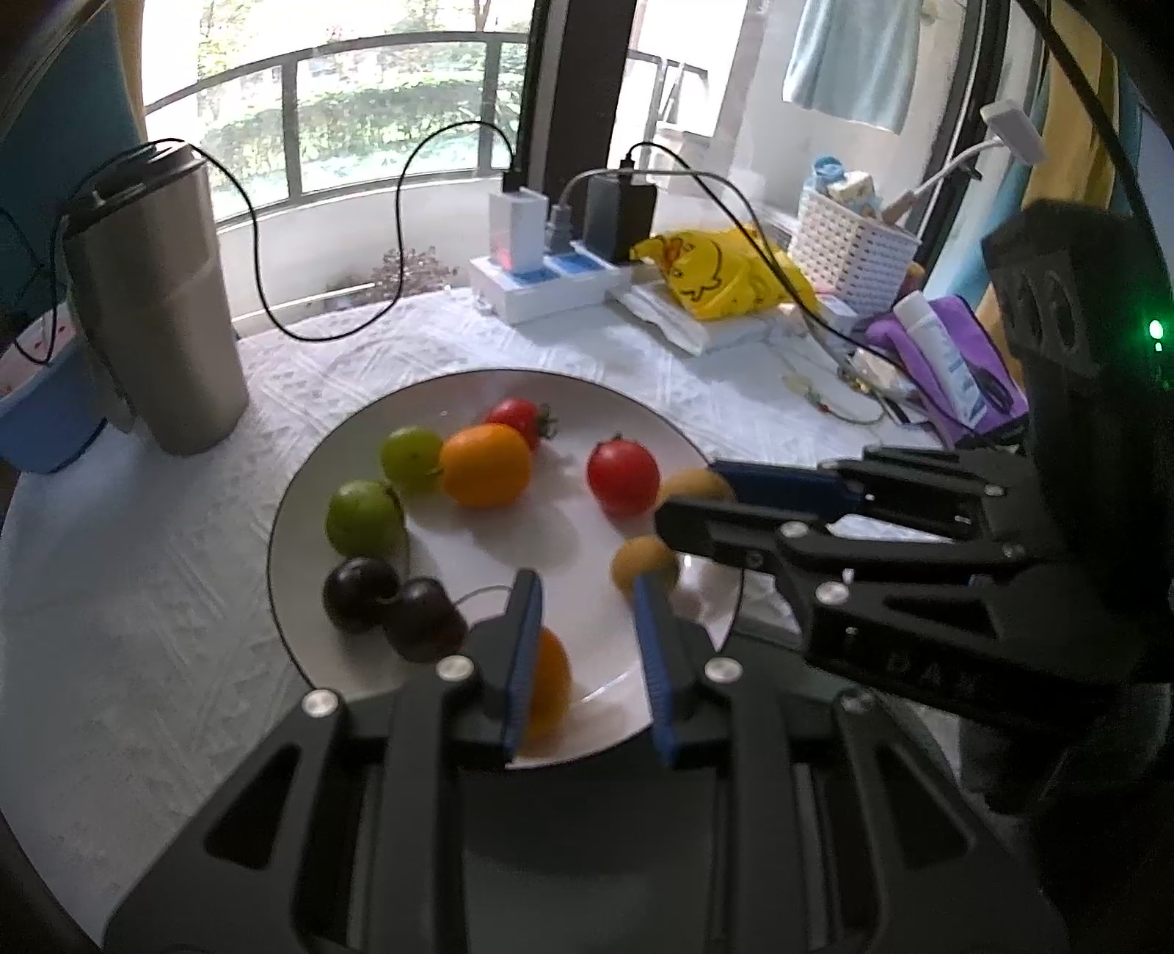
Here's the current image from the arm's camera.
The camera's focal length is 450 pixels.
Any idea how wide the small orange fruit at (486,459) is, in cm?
3.5 cm
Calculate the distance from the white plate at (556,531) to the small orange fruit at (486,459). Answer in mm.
42 mm
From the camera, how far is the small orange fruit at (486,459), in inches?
6.6 in
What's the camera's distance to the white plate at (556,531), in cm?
18.4 cm
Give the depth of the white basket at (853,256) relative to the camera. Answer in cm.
30.8 cm
